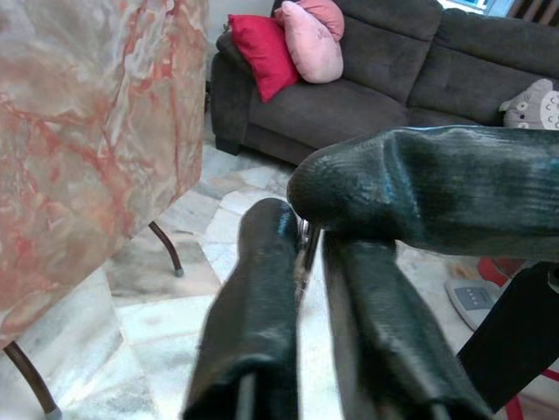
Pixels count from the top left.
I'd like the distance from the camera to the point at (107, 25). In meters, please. 0.601m
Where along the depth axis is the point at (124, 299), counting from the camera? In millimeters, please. 974mm
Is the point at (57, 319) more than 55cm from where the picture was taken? yes
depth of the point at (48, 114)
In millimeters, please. 545mm
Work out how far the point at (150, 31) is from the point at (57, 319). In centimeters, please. 72.3cm
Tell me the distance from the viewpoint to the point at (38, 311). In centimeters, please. 64.8cm
